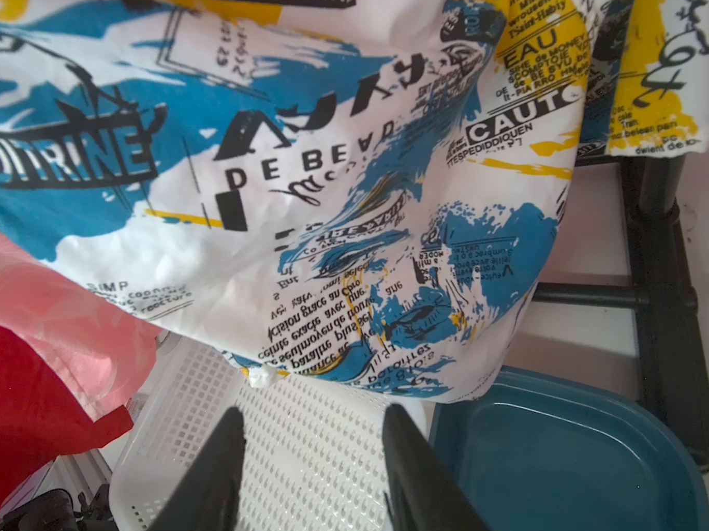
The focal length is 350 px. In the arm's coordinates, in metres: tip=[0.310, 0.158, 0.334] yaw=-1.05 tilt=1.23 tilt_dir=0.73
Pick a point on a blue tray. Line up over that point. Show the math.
Blue tray: at (561, 459)
Going straight down, the gripper lands at: (498, 512)
Gap right in the image ≈ 0.061 m
Gap up in the image ≈ 0.032 m
Image right, in the arm's axes = (cos(yaw), sin(yaw)) = (cos(-1.05), sin(-1.05)) = (0.498, -0.867)
Image up, in the arm's axes = (-sin(yaw), cos(yaw)) = (0.867, 0.498)
Move = gap right * image right + gap up * image up = 0.061 * (0.498, -0.867) + 0.032 * (0.867, 0.498) = (0.058, -0.037) m
Goal = tip + move = (0.310, 0.158) + (0.058, -0.037) = (0.368, 0.121) m
Length of the move = sqrt(0.058^2 + (-0.037)^2) = 0.069 m
Lined up already (within 0.02 m)? 0.069 >= 0.02, so no
